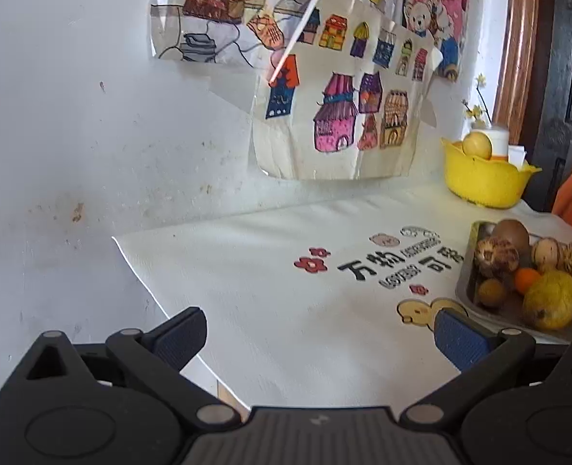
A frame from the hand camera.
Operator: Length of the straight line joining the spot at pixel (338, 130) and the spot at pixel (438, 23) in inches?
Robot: 13.4
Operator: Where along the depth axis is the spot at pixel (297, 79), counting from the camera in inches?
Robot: 16.3
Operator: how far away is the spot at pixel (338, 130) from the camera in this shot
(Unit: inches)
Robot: 19.4
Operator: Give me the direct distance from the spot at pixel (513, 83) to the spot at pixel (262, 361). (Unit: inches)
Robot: 31.2
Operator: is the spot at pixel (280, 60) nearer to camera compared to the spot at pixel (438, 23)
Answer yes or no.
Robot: yes
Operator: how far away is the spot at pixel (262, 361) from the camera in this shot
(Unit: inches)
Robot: 8.7
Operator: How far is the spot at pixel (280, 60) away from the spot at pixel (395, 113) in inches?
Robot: 10.5
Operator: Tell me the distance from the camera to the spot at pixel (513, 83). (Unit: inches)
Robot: 25.0
